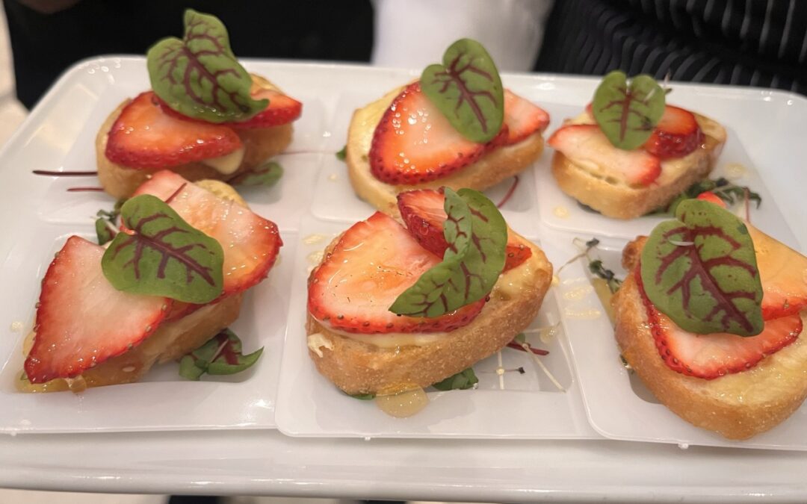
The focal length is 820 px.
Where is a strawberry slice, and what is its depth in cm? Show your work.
Pixel: (376, 281)
Edges: (316, 269), (483, 305)
Size in pixels = sqrt((483 - 316)**2 + (305 - 269)**2) = 171 px
Actual size ~ 4.5 cm
Distance from the camera = focal length * actual size / size in pixels = 820 * 4.5 / 171 = 21.6 cm
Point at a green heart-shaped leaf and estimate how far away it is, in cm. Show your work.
Pixel: (705, 272)
Edges: (675, 210), (740, 334)
Size in pixels = sqrt((740 - 675)**2 + (334 - 210)**2) = 140 px
Actual size ~ 3.6 cm
Distance from the camera = focal length * actual size / size in pixels = 820 * 3.6 / 140 = 21.1 cm
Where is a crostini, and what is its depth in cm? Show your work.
Pixel: (149, 284)
Edges: (20, 384), (250, 212)
Size in pixels = sqrt((250 - 20)**2 + (384 - 212)**2) = 287 px
Actual size ~ 7.5 cm
Distance from the camera = focal length * actual size / size in pixels = 820 * 7.5 / 287 = 21.4 cm
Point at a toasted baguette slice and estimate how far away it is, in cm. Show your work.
Pixel: (424, 346)
Edges: (325, 375), (551, 281)
Size in pixels = sqrt((551 - 325)**2 + (375 - 281)**2) = 245 px
Actual size ~ 6.5 cm
Distance from the camera = focal length * actual size / size in pixels = 820 * 6.5 / 245 = 21.8 cm
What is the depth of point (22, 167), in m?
0.275
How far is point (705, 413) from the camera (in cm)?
20.7
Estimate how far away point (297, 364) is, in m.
0.220
